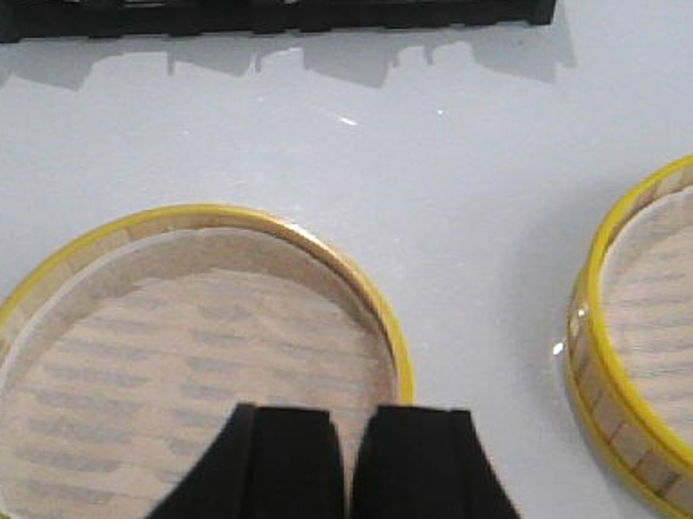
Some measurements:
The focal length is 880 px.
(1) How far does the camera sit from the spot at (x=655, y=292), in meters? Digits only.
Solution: 0.490
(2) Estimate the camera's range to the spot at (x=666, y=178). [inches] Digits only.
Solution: 19.5
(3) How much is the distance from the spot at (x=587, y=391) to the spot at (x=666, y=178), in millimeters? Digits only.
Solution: 129
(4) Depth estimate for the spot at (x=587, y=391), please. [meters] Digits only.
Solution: 0.467
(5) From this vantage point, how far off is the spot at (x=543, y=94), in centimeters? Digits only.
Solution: 61.2
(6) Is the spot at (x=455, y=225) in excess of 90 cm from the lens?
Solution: no
